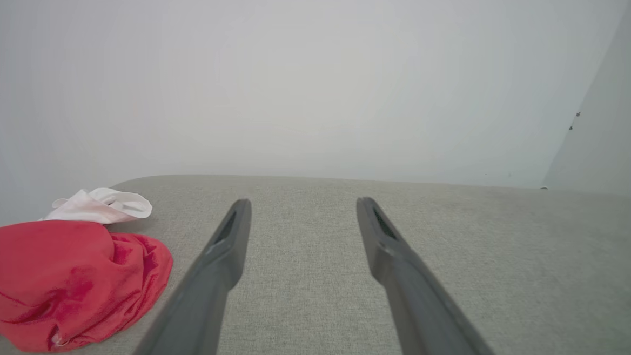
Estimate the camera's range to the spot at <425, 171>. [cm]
I'd estimate 64.8 cm.
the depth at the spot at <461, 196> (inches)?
Looks like 16.1 in.
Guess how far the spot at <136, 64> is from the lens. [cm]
The camera is 48.0 cm from the spot at <136, 64>.
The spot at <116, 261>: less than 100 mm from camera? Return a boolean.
False
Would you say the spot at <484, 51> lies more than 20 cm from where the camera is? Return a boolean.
True
